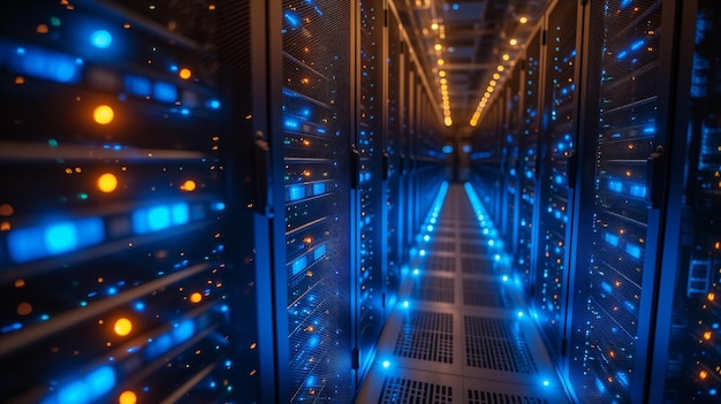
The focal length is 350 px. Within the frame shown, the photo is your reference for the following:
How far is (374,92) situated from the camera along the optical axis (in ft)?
7.86

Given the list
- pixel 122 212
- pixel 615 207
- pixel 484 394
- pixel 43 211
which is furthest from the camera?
pixel 484 394

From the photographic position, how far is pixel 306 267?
134 cm

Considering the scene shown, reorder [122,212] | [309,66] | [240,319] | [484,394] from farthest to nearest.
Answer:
[484,394]
[309,66]
[240,319]
[122,212]

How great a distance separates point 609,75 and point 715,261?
0.95m

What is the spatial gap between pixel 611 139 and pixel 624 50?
0.39 m

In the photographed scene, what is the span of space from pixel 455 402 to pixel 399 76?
2.69m

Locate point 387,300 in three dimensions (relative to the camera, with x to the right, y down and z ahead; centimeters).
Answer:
(22, 82, 294)

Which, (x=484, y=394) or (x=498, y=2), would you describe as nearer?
(x=484, y=394)

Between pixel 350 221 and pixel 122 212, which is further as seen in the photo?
pixel 350 221

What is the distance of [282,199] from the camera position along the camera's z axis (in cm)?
108

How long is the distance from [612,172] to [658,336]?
75cm

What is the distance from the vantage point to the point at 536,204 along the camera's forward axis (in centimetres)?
289

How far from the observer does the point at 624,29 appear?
1.53 meters

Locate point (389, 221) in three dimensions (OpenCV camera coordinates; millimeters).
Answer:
(268, 178, 3227)

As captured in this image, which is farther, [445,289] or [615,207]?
[445,289]

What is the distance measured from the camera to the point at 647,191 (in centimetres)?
120

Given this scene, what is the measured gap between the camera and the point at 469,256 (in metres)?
4.85

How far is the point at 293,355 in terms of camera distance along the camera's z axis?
1.22 metres

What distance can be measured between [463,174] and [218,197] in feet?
65.3

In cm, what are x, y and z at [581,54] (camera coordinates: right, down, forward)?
(118, -79, 190)

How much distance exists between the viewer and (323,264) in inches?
59.3

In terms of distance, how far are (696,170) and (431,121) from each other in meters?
7.50
